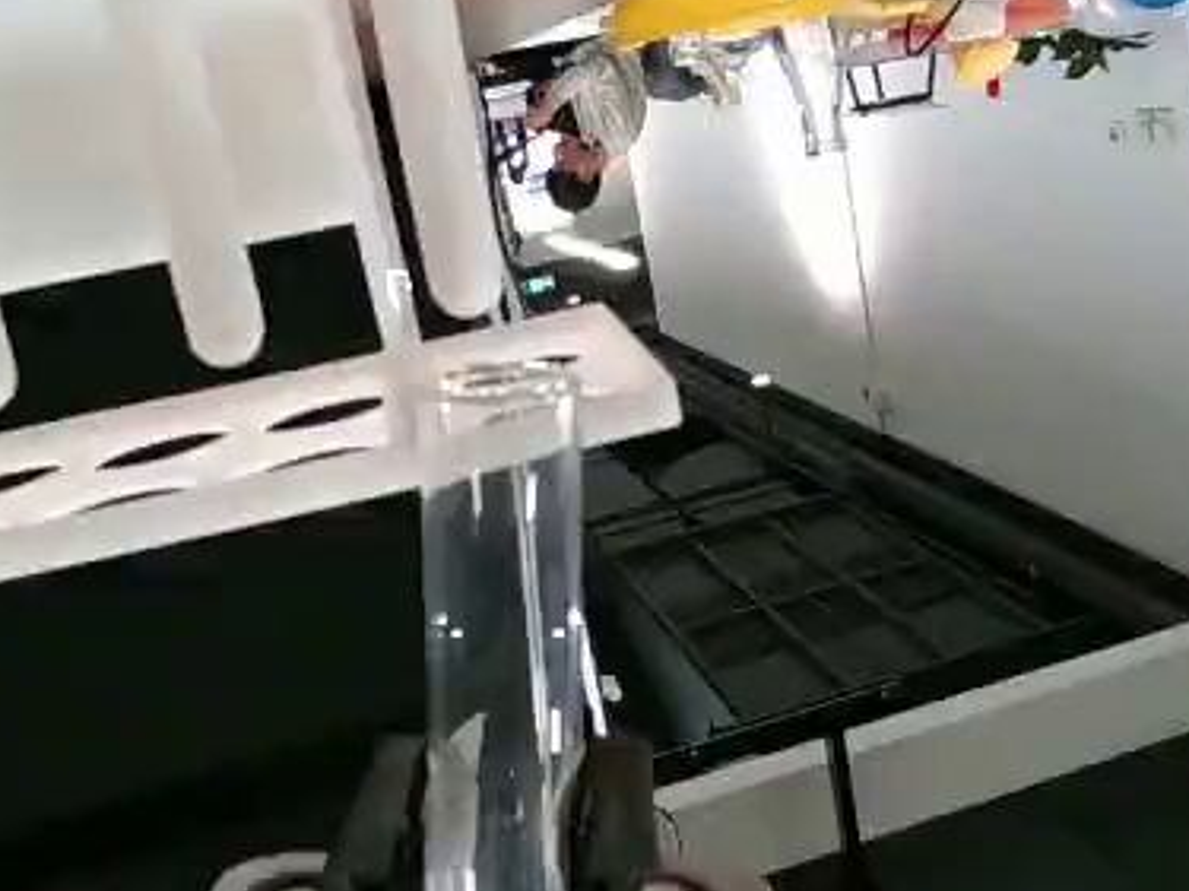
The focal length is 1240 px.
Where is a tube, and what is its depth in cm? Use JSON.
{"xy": [502, 493], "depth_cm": 13.7}
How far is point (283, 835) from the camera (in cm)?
144.6
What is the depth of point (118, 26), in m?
0.134
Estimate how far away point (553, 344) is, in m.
0.198
